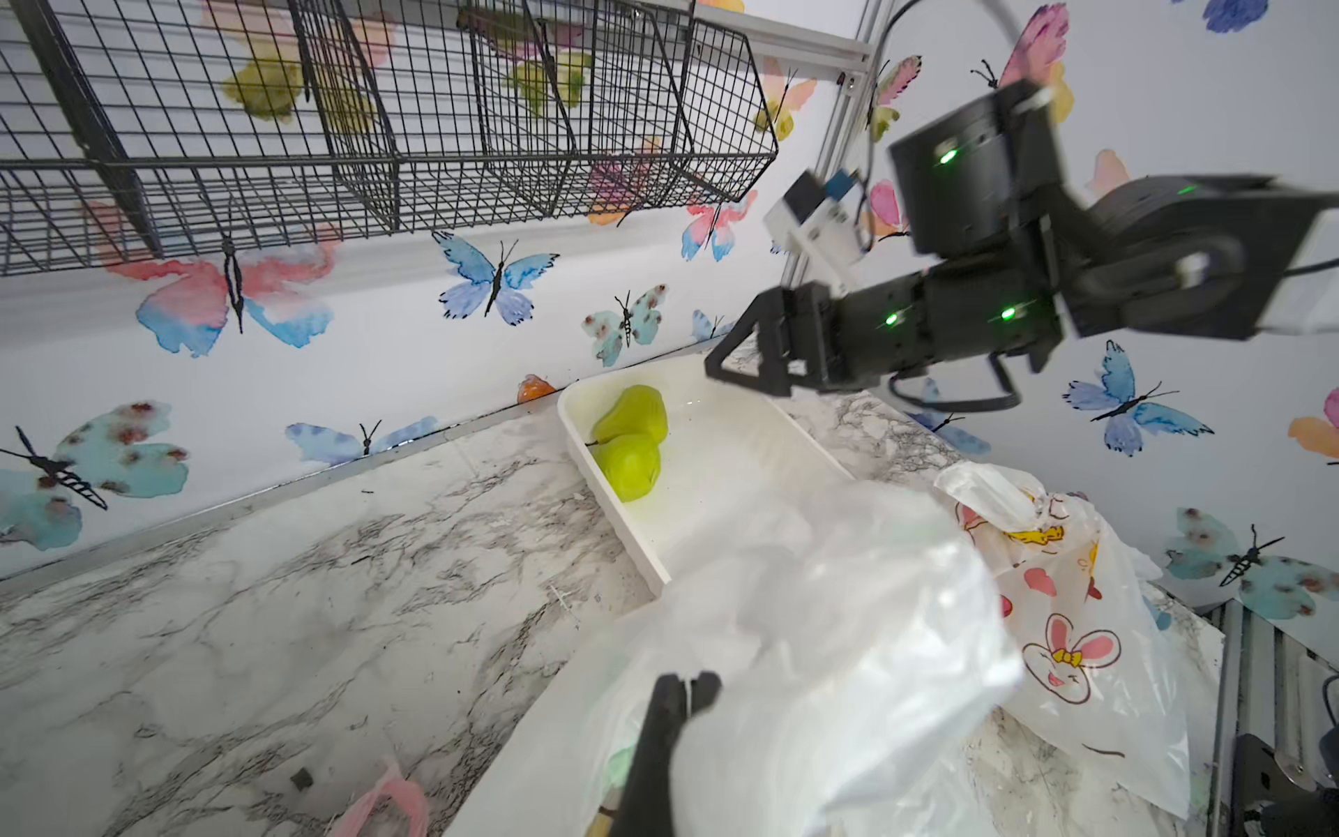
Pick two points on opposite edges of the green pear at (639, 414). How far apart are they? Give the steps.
Physical size ≈ 6.8 cm
Opposite edges: (605, 414), (665, 414)
Size in the image = 665 - 605 = 60 px
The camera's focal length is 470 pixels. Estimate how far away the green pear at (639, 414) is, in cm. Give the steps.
Depth = focal length * physical size / size in the image = 470 * 6.8 / 60 = 53.3 cm
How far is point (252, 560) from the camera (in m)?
0.400
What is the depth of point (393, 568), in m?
0.417
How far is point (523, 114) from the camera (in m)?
0.433
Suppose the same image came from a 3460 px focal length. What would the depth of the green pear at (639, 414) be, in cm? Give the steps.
Depth = focal length * physical size / size in the image = 3460 * 6.8 / 60 = 392.1 cm
